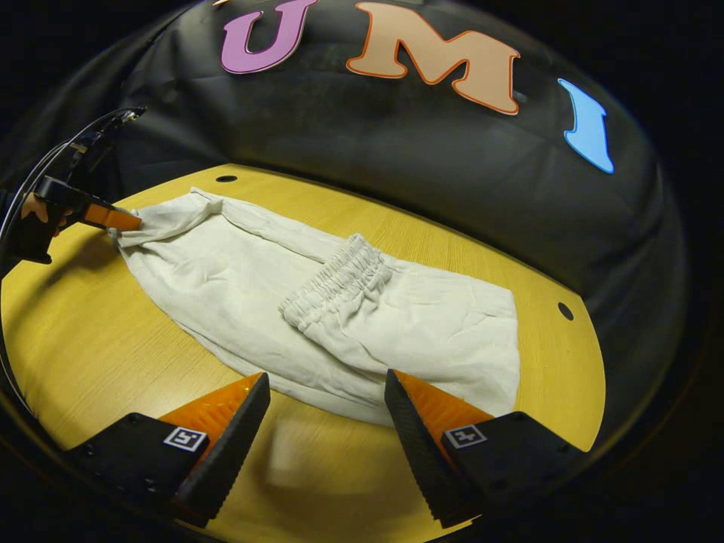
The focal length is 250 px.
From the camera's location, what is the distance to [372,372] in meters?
0.175

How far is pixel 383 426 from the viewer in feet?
0.539

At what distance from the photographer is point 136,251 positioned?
22.6cm

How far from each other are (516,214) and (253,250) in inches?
19.78

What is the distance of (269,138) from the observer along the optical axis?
0.481m

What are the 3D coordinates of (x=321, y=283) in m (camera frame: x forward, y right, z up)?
(0.224, -0.038, -0.013)

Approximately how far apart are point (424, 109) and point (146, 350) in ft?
1.950

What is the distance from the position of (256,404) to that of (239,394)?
0.039 feet

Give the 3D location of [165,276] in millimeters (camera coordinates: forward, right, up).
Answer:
(215, -230, -5)

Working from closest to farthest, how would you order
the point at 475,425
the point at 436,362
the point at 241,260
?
the point at 475,425
the point at 436,362
the point at 241,260

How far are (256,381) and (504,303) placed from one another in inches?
11.54

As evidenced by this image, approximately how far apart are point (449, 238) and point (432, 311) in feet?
0.873

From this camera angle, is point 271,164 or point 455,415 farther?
point 271,164

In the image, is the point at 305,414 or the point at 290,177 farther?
the point at 290,177

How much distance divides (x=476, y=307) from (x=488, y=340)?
0.167ft

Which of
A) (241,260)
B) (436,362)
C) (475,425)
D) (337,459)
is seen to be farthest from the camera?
(241,260)

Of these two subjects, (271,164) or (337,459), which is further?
(271,164)

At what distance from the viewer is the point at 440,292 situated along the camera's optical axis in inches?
11.23

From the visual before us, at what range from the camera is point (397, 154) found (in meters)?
0.437

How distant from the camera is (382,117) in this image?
0.391m

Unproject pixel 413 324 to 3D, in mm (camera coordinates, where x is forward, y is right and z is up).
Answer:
(244, 55, -62)

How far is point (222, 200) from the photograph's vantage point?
333mm

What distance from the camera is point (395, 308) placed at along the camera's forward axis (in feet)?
0.862
